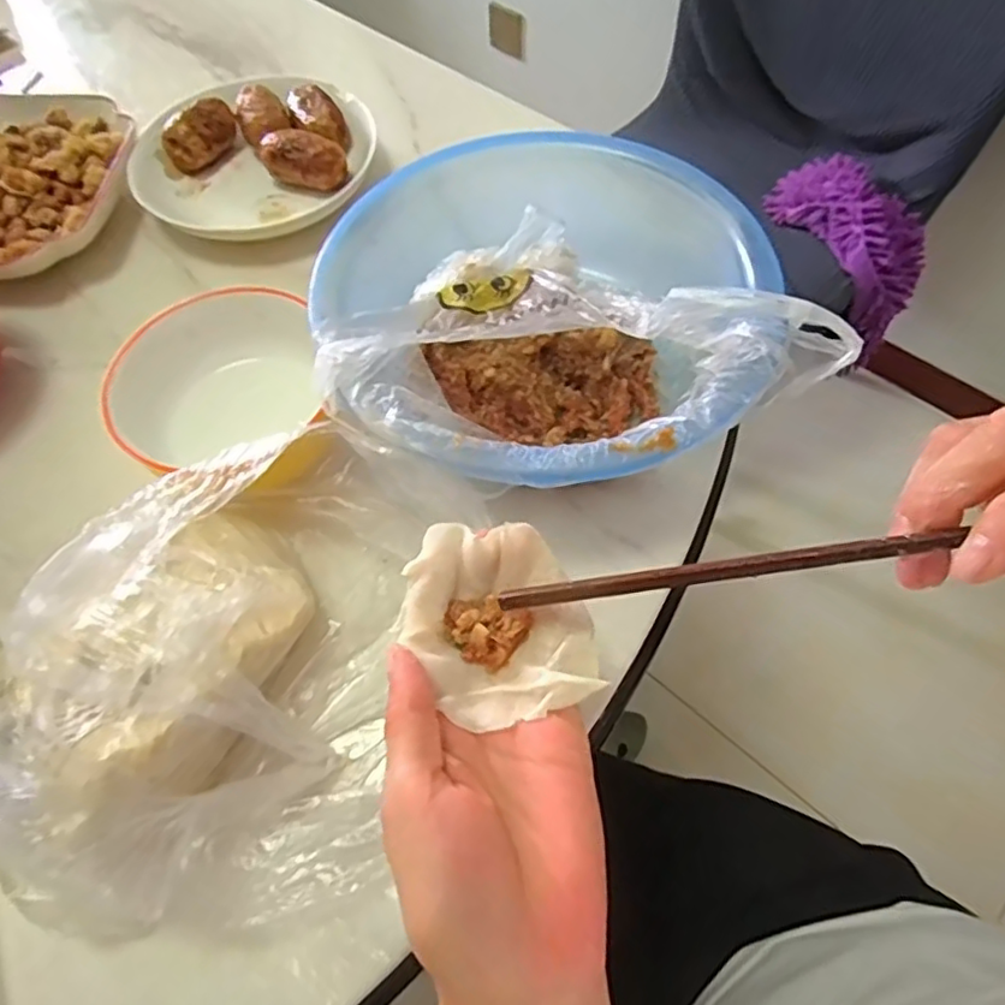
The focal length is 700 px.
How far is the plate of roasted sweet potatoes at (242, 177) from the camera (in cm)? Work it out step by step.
Endpoints: (126, 177), (377, 142)
Physical span ≈ 19.2 cm
Span in the image = √((377 - 126)² + (177 - 142)²) = 253 px
Distance = focal length · physical span / span in the image = 700 · 19.2 / 253 = 53.1 cm
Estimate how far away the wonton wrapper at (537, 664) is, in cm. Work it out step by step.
Endpoints: (396, 641), (595, 641)
Physical span ≈ 7.7 cm
Span in the image = 595 - 396 = 199 px
Distance = focal length · physical span / span in the image = 700 · 7.7 / 199 = 27.1 cm
